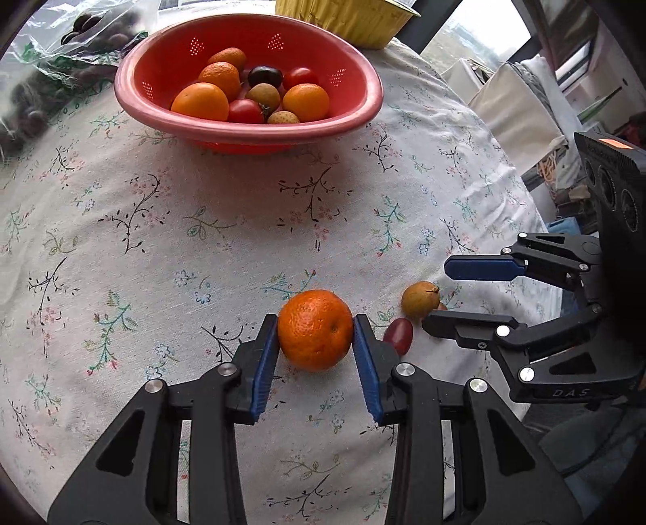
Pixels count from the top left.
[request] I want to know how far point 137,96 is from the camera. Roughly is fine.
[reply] approx. 3 in
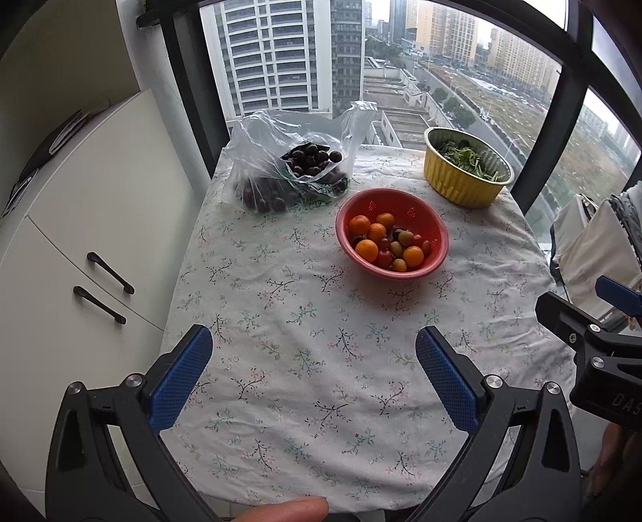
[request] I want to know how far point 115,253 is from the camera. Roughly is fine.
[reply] approx. 14 in
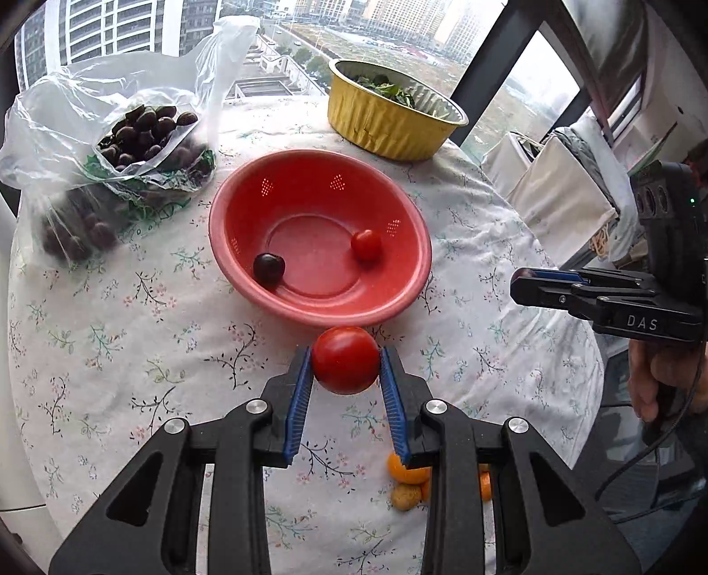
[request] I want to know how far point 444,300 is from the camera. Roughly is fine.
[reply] approx. 12 in
